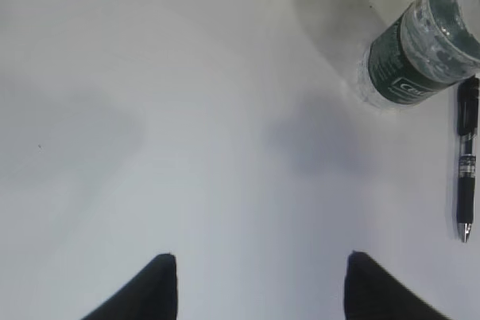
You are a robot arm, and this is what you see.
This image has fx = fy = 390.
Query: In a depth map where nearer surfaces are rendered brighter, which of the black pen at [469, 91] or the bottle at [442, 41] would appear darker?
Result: The black pen.
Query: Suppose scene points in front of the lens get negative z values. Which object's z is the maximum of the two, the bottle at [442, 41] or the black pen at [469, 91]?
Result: The bottle.
